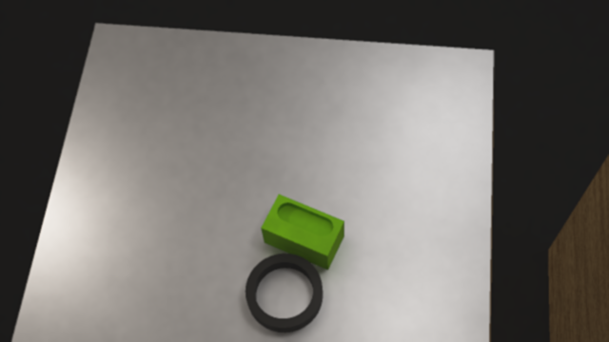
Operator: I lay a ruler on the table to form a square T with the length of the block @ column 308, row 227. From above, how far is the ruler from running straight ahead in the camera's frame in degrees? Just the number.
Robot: 25
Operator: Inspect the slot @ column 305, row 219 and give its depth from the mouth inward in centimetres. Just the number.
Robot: 1.1
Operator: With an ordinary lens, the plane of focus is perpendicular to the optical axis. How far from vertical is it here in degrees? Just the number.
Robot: 64
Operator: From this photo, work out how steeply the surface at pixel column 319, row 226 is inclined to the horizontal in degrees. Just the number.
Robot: 0
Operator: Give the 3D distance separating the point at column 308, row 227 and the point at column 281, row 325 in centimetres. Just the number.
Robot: 13.2
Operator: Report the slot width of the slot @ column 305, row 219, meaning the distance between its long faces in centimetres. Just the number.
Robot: 2.7
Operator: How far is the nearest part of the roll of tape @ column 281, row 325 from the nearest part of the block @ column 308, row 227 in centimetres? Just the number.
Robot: 0.5
